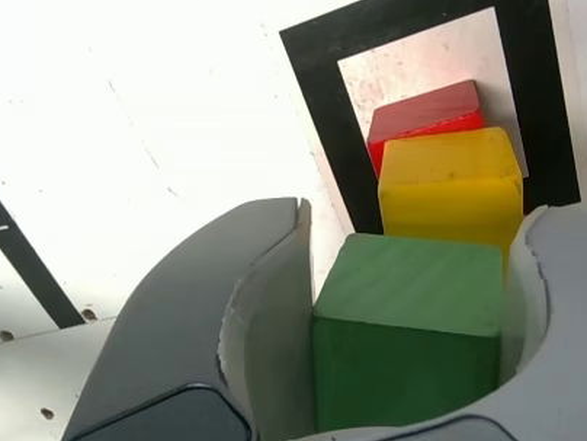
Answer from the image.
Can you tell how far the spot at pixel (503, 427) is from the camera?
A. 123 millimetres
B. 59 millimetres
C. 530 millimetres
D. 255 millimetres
B
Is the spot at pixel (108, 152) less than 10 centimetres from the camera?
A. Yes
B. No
B
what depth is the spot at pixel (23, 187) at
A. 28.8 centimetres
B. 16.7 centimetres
A
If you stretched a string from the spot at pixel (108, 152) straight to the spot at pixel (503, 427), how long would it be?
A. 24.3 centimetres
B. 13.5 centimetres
A
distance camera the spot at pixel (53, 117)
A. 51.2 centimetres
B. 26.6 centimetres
B
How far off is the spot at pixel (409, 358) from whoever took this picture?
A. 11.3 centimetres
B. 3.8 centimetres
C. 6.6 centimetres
A
